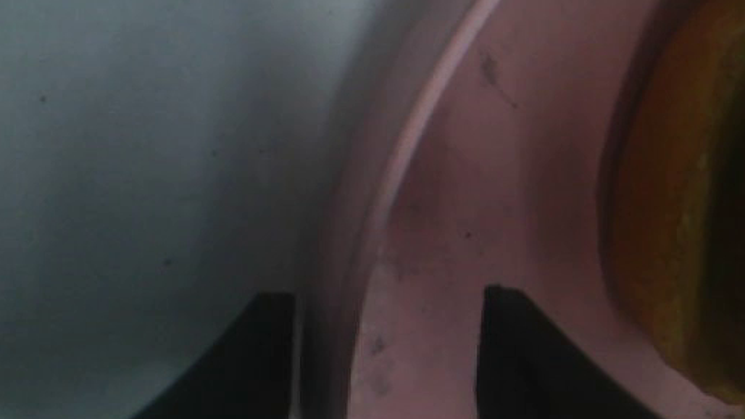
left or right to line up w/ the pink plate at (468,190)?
Going by the photo, right.
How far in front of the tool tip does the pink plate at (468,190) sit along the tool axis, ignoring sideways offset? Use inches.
1.2 inches.
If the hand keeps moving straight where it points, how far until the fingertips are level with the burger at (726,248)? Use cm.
It's 3.1 centimeters.
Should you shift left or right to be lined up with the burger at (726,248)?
Right for the burger at (726,248).
